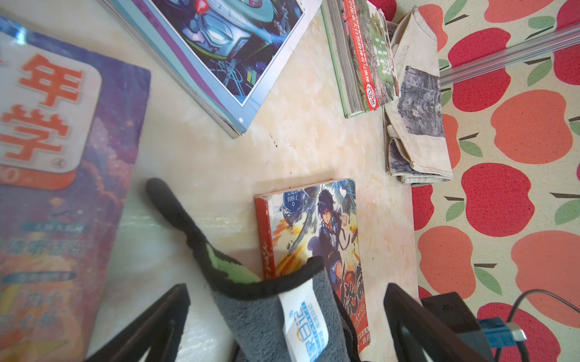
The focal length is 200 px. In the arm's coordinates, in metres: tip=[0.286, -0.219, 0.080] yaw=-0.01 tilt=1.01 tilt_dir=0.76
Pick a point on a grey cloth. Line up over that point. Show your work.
Grey cloth: at (260, 340)
Going straight down, the gripper lands at: (212, 267)
Offset right in the picture ≈ 0.002 m
Offset up in the picture ≈ -0.027 m
Picture right, in the arm's axes = (cos(yaw), sin(yaw)) = (cos(-0.01), sin(-0.01)) = (1.000, -0.010)
Picture up, in the arm's axes = (-sin(yaw), cos(yaw)) = (0.010, 1.000)
Move = offset right × picture right + offset up × picture up = 0.002 × (1.000, -0.010) + (-0.027) × (0.010, 1.000) = (0.002, -0.027) m
Goal = tip + move = (0.286, -0.219) + (0.002, -0.027) = (0.288, -0.246) m
Distance to move = √(0.002² + (-0.027)²) = 0.027 m
Lined up before the move (within 0.02 m)? 0.027 ≥ 0.02, so no
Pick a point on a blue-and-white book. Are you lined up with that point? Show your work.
Blue-and-white book: at (222, 44)
Going straight down, the gripper lands at: (212, 267)
Offset right in the picture ≈ -0.006 m, ignoring height (the point only appears right of the landing spot because of the viewpoint)
Offset up in the picture ≈ 0.154 m
Picture right, in the arm's axes = (cos(yaw), sin(yaw)) = (cos(-0.01), sin(-0.01)) = (1.000, -0.010)
Picture up, in the arm's axes = (-sin(yaw), cos(yaw)) = (0.010, 1.000)
Move = offset right × picture right + offset up × picture up = -0.006 × (1.000, -0.010) + 0.154 × (0.010, 1.000) = (-0.004, 0.154) m
Goal = tip + move = (0.286, -0.219) + (-0.004, 0.154) = (0.282, -0.065) m
Distance to move = √((-0.004)² + 0.154²) = 0.154 m
Lined up (within 0.02 m)? 0.154 ≥ 0.02, so no
